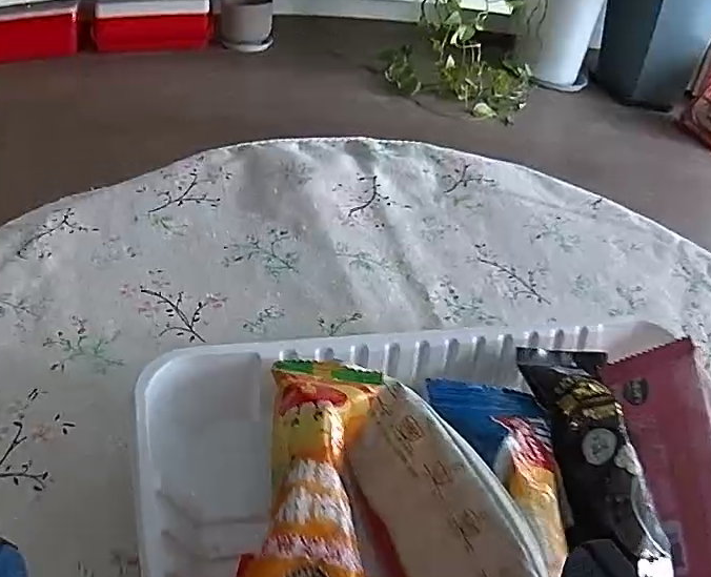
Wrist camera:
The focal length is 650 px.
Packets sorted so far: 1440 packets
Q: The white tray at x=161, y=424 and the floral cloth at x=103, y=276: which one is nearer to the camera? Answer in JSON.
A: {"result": "white tray"}
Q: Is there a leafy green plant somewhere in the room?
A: Yes, a trailing green plant hangs down near the floor in the background.
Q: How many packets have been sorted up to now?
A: 1440 packets.
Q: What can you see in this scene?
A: Snack packets, a white tray, a patterned tablecloth, a plant, pots and red boxes.
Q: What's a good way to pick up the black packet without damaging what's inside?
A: Grip it gently across the middle and lift it straight up, without squeezing hard.
